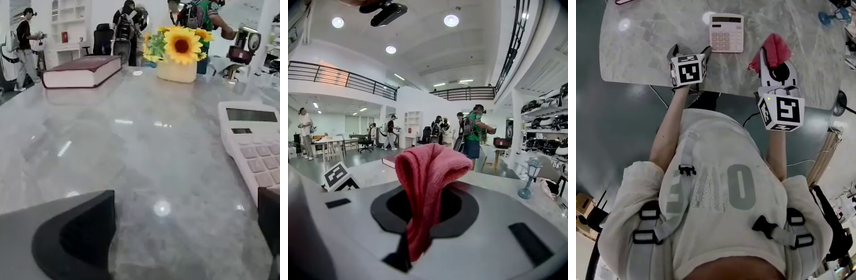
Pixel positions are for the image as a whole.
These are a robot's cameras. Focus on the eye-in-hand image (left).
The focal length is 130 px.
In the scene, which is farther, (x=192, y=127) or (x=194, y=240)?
(x=192, y=127)

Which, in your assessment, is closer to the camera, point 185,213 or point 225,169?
point 185,213

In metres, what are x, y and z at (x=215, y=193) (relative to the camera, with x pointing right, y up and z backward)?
(0.066, -0.052, -0.105)

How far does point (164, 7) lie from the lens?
215.9cm

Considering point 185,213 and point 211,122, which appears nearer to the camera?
point 185,213

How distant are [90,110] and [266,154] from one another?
0.264 m

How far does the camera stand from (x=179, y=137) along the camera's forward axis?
0.551 feet

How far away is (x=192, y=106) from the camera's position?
0.232m

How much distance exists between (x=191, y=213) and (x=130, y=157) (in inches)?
3.24

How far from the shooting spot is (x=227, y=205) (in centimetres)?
9.5

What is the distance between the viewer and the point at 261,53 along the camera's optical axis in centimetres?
138.8

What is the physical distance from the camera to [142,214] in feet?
0.339

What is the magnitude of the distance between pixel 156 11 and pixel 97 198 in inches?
139.79

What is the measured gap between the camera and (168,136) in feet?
0.559

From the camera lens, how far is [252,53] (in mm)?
1112

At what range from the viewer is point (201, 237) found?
0.268ft

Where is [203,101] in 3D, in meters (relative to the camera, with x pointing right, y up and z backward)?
(0.130, 0.082, -0.251)

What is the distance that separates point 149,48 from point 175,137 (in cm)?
28.8

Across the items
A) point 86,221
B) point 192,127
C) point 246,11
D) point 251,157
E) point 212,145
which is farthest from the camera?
point 246,11

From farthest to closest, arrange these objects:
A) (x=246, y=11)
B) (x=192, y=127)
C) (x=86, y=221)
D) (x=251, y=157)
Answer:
(x=246, y=11)
(x=192, y=127)
(x=251, y=157)
(x=86, y=221)

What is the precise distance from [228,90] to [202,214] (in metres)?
0.366

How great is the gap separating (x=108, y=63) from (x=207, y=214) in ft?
1.320

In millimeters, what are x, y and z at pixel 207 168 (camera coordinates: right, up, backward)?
(69, -31, -128)
